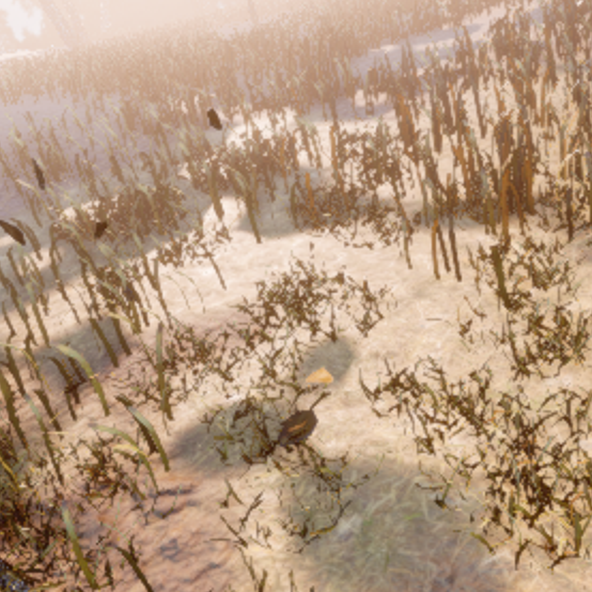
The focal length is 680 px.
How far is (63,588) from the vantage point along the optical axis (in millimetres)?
5726

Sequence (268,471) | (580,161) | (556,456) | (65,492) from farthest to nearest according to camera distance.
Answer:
(580,161) → (65,492) → (268,471) → (556,456)

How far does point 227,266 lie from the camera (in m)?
10.5

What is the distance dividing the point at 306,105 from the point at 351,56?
7.12 metres

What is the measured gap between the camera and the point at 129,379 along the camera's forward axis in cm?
832

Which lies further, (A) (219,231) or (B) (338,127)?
(B) (338,127)

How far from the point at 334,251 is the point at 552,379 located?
4343 mm

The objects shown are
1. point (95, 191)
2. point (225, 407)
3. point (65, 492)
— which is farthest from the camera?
point (95, 191)

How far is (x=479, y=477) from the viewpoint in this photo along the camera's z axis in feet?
18.6

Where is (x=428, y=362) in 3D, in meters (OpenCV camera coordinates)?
(1.40, 0.67, 7.26)

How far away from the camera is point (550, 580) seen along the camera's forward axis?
471 centimetres

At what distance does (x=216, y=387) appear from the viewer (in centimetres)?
744

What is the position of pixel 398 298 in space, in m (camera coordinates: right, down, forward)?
(1.29, 0.00, 8.57)

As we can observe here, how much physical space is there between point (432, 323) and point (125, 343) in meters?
3.83

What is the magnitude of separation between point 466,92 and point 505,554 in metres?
12.6

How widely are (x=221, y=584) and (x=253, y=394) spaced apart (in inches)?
94.4

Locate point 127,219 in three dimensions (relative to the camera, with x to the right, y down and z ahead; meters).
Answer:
(-3.18, -1.49, 12.88)

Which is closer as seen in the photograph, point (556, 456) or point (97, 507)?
point (556, 456)

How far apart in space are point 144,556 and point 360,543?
1.81m

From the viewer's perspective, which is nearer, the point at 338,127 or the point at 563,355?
the point at 563,355

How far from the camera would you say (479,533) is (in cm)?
519

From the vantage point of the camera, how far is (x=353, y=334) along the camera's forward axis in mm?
8084

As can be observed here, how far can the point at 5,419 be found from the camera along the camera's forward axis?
26.7 feet
